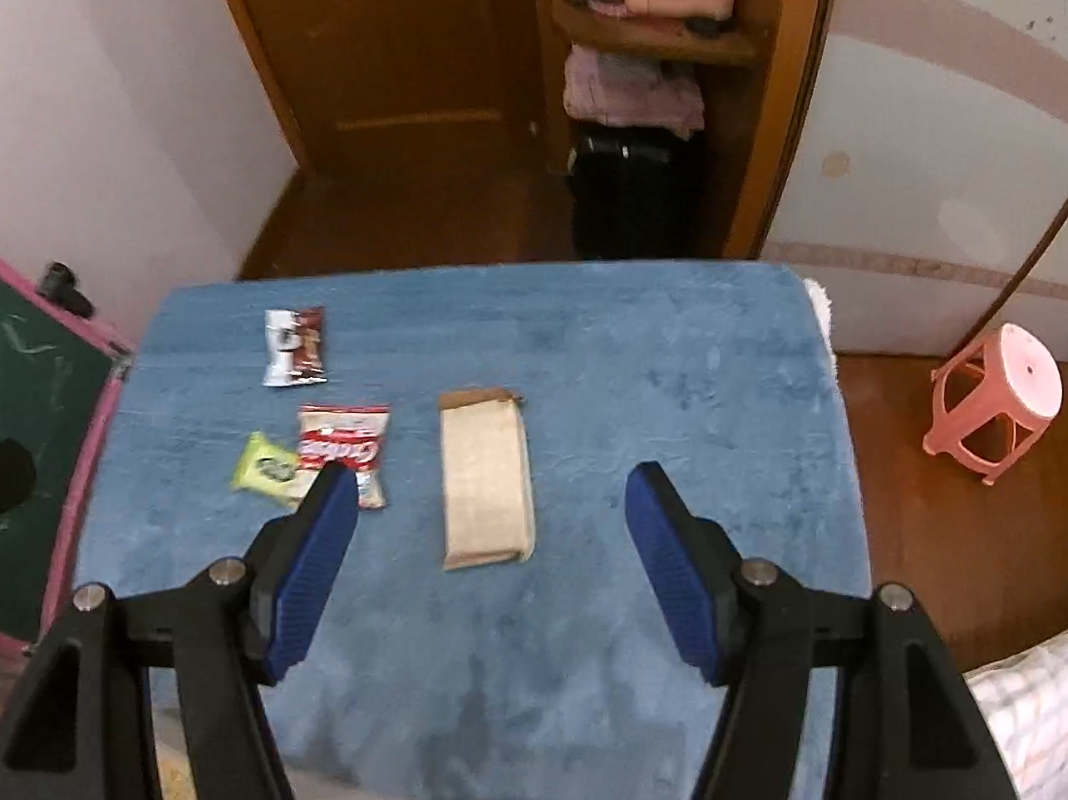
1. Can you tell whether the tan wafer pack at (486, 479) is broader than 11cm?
Nope
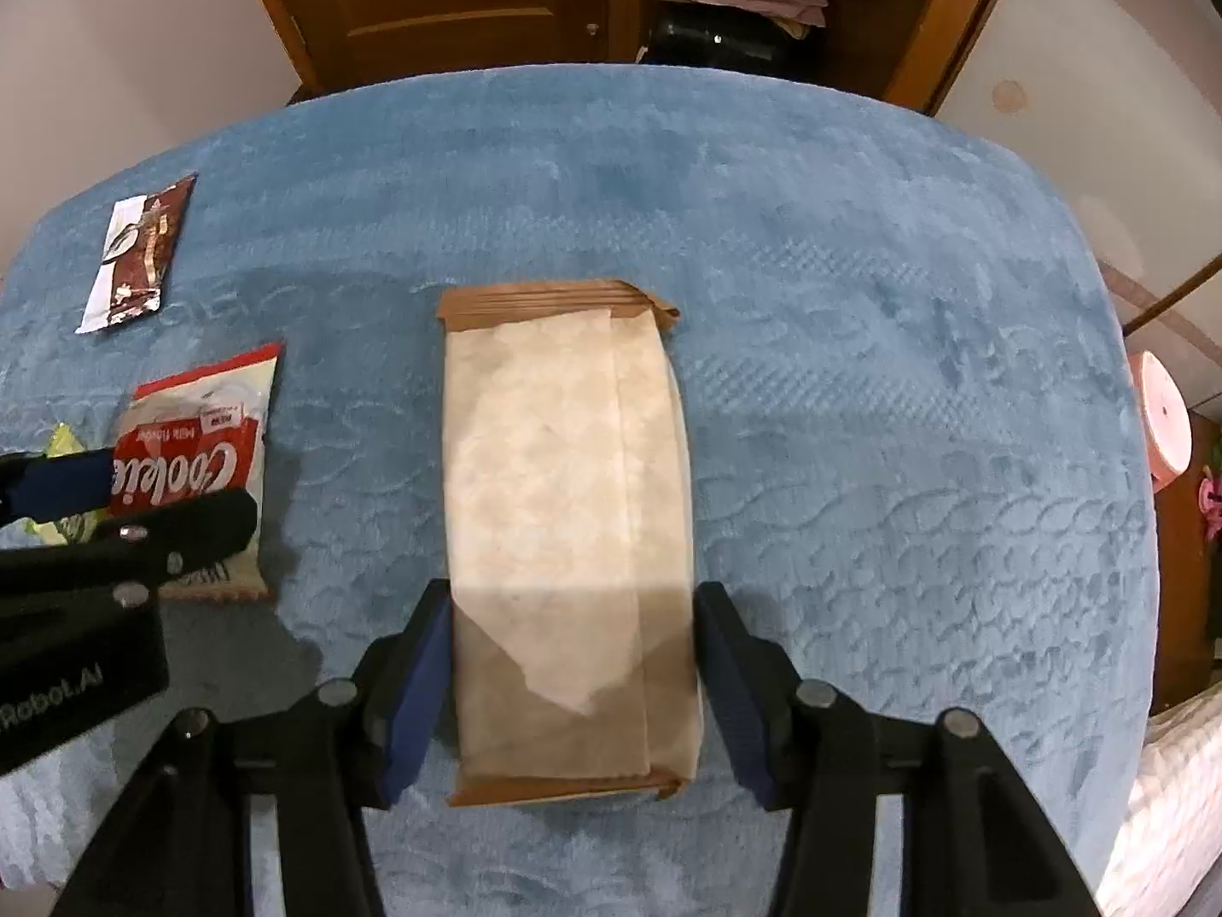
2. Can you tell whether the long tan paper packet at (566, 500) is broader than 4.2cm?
Yep
